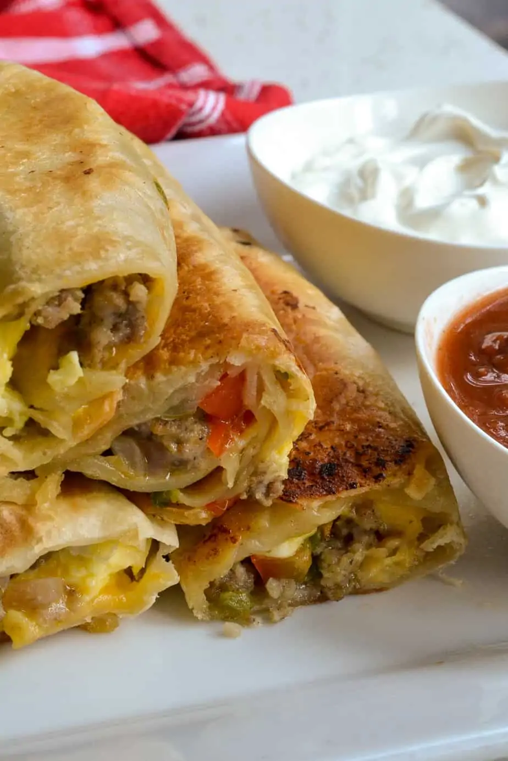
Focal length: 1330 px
The width across the burrito cut in half at (331,480) works out to 7.3 cm.
The z-distance from the camera to the sliced onion at (35,593) is 33.3 cm.
A ruler laid along the diced red pepper at (284,565) would read about 1.5 cm.
Looking through the camera, the diced red pepper at (284,565) is about 35.1 cm away.
The larger object between the sliced onion at (35,593) and the burrito filling at (329,561) turns out to be the burrito filling.
